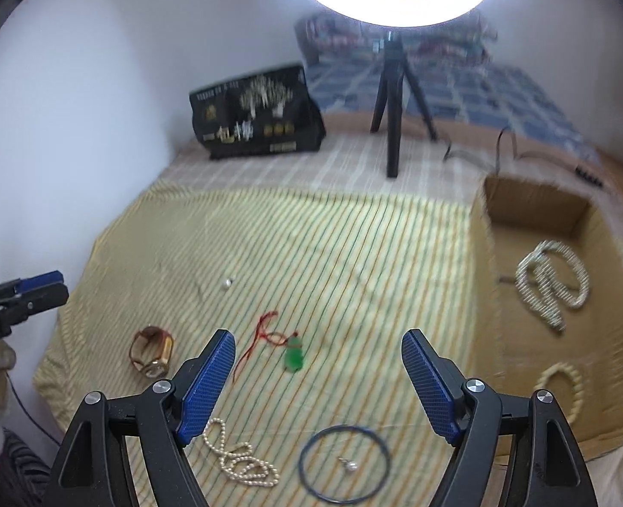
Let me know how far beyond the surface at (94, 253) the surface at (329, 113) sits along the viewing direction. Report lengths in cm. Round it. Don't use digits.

twelve centimetres

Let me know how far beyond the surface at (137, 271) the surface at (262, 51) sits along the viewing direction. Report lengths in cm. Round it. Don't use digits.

thirty-six centimetres

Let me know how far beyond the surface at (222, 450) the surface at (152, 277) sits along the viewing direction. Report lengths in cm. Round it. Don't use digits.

fourteen centimetres

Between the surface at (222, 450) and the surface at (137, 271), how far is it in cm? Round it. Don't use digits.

twenty-eight centimetres

